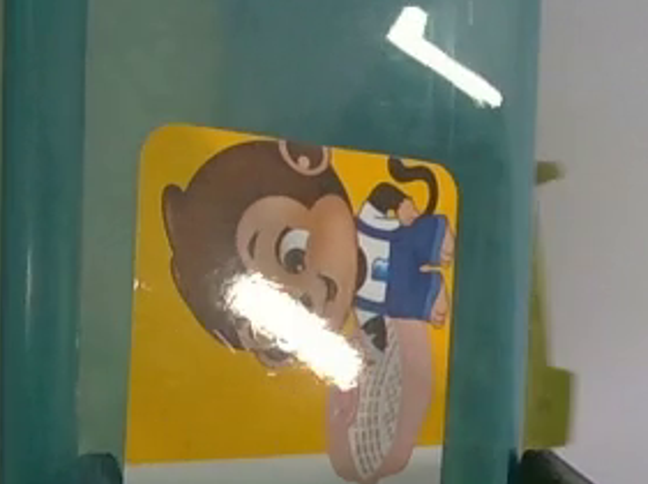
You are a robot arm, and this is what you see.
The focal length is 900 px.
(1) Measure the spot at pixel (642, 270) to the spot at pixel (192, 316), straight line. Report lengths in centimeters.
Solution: Around 63.4 centimeters.
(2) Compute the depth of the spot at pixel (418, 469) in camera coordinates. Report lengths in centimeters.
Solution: Around 12.0 centimeters.
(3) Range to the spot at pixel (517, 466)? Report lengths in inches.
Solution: Around 5.3 inches.
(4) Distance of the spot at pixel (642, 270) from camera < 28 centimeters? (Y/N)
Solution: N.
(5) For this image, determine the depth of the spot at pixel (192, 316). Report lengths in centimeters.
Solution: Around 10.5 centimeters.
